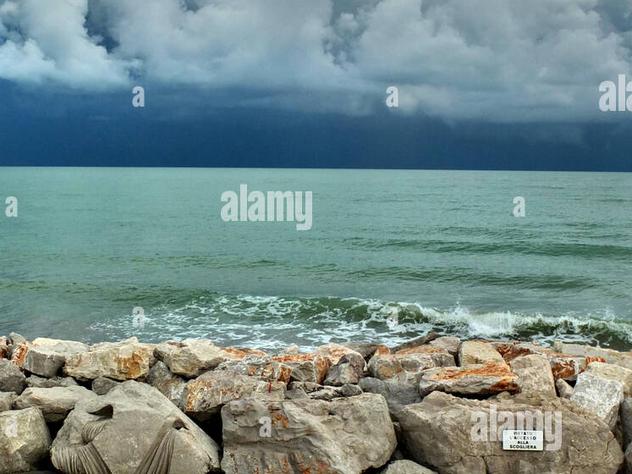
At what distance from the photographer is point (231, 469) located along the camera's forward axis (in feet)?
14.7

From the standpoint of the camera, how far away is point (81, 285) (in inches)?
822

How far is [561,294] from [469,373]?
15236 millimetres

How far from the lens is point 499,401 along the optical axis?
503 centimetres

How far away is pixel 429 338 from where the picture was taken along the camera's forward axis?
1210 centimetres

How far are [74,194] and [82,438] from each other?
68.2m

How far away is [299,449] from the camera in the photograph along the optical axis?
4.50 metres

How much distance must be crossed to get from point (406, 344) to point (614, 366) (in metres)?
5.18

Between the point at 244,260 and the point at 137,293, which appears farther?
the point at 244,260

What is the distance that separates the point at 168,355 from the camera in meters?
6.67

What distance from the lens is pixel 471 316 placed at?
681 inches

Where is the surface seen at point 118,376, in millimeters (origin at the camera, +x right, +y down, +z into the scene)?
(-1790, 1260, 6373)

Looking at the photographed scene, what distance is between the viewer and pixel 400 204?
169 feet

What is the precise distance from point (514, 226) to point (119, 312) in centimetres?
2337

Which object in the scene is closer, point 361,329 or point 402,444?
point 402,444

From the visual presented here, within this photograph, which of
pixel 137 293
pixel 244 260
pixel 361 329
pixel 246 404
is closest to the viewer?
pixel 246 404

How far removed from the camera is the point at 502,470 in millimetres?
4562

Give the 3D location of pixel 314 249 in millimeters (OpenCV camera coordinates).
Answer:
(-87, 492, 28339)

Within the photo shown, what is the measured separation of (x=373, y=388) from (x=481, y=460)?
5.47 ft

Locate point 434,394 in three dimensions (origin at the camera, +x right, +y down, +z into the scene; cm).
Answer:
(84, 113, 519)

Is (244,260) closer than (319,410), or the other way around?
(319,410)

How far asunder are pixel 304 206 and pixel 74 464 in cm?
4577

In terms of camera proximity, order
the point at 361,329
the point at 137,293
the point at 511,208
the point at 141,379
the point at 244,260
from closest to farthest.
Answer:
1. the point at 141,379
2. the point at 361,329
3. the point at 137,293
4. the point at 244,260
5. the point at 511,208
